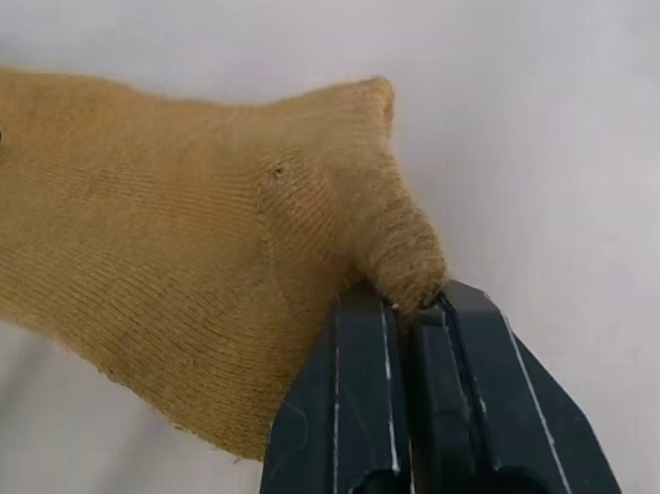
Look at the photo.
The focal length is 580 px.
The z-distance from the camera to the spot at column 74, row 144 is 15.0 cm.
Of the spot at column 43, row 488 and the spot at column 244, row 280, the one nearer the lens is the spot at column 244, row 280.
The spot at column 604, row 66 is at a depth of 19.3 cm.
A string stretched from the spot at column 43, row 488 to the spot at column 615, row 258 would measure 15.9 cm.
